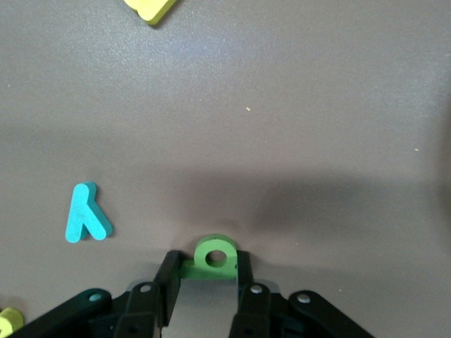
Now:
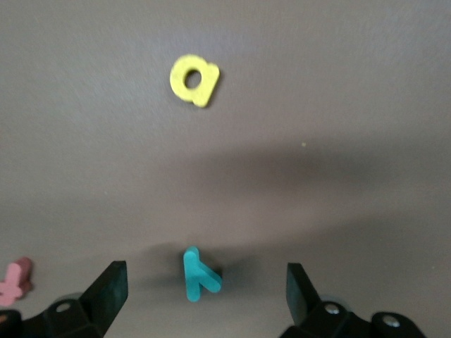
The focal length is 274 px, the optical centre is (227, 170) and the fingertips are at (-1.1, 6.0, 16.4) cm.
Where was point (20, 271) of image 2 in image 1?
out of view
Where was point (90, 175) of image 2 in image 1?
out of view
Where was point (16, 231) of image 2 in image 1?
out of view
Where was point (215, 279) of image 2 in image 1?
[102, 225]
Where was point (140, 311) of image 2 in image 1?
[12, 234]
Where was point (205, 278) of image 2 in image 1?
[91, 219]
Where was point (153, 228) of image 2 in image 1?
[54, 148]
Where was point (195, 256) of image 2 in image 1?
[88, 192]
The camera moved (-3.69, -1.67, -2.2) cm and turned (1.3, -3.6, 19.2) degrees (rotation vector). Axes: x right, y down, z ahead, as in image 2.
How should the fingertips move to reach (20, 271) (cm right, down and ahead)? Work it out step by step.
In image 1: out of view, so can't triangulate
Depth ≈ 17.7 cm
Right of the camera = (x - centre x) · depth / focal length = (20 - 227) · 17.7 / 274 = -13.4 cm
Down from the camera = (y - centre y) · depth / focal length = (271 - 170) · 17.7 / 274 = 6.5 cm
Offset = (right, down, depth) - fingertips = (-13.4, 6.5, 17.7) - (-1.1, 6.0, 16.4) = (-12.3, 0.5, 1.3) cm
Between the fingers? no
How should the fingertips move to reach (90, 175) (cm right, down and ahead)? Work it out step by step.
In image 1: out of view, so can't triangulate
Depth ≈ 17.2 cm
Right of the camera = (x - centre x) · depth / focal length = (90 - 227) · 17.2 / 274 = -8.6 cm
Down from the camera = (y - centre y) · depth / focal length = (175 - 170) · 17.2 / 274 = 0.3 cm
Offset = (right, down, depth) - fingertips = (-8.6, 0.3, 17.2) - (-1.1, 6.0, 16.4) = (-7.5, -5.7, 0.8) cm
Between the fingers? no
